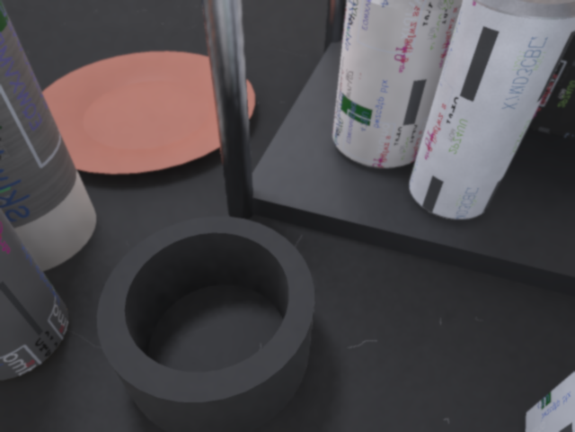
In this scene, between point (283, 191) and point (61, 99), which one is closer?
point (283, 191)

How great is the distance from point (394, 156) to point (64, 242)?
224 mm

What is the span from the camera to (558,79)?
0.318m

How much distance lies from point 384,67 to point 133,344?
202 mm

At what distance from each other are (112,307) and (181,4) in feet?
1.637

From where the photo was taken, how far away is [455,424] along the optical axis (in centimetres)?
20.7

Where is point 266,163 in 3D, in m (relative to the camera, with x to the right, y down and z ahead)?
(-0.016, -0.039, 0.316)

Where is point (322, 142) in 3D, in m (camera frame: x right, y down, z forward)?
(0.027, -0.057, 0.335)

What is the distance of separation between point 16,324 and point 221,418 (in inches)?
4.11

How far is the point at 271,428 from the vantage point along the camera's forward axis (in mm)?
205

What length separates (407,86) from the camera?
0.260 meters

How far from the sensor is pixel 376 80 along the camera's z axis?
26.1 centimetres

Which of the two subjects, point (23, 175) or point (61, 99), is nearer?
point (23, 175)

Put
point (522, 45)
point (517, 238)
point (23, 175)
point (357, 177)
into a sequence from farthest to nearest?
point (357, 177) → point (517, 238) → point (23, 175) → point (522, 45)

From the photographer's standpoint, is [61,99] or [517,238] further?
[61,99]

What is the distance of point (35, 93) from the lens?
0.222 m

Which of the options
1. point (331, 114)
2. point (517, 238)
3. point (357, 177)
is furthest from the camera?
point (331, 114)

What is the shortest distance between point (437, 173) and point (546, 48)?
0.283ft

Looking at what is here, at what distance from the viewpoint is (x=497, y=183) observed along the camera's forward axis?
25.8 centimetres

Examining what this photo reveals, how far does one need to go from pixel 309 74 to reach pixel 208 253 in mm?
273

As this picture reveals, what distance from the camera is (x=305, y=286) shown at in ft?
0.669

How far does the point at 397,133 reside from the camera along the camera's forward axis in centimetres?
28.5

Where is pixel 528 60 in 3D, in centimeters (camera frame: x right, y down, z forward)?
(11.1, -7.1, 19.6)
